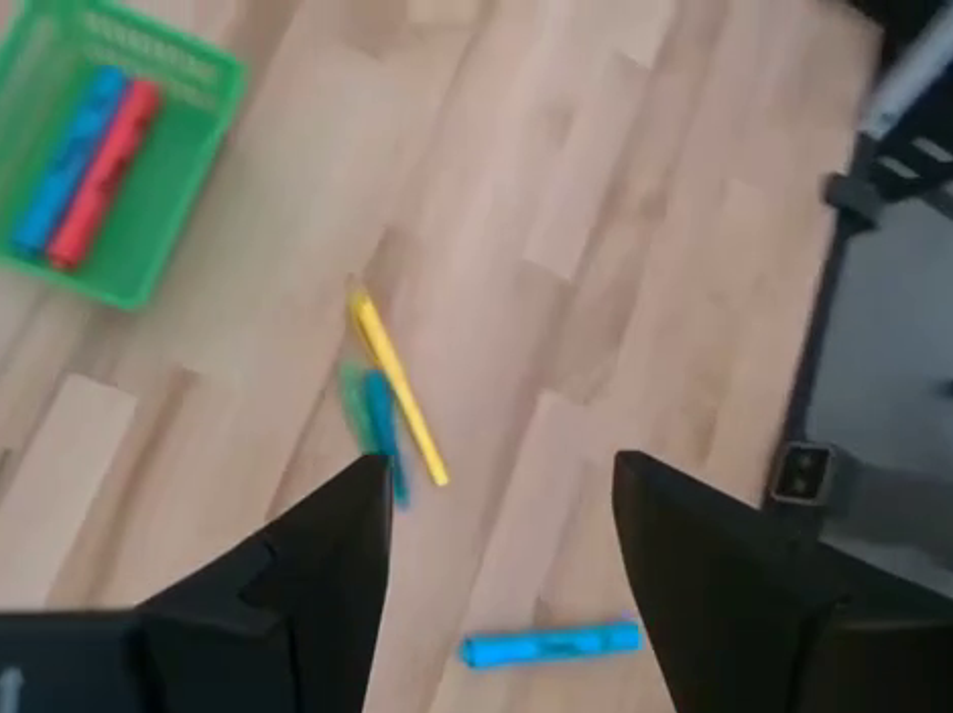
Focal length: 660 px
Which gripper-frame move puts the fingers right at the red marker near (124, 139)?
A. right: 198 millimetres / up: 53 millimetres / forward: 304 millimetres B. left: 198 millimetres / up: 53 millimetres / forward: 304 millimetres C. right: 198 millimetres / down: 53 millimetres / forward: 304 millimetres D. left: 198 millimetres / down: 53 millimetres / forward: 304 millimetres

B

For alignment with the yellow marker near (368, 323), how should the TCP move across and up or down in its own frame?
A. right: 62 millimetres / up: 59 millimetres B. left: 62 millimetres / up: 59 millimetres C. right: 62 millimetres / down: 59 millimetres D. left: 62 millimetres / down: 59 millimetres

D

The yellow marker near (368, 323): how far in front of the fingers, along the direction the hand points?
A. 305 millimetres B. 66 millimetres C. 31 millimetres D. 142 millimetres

A

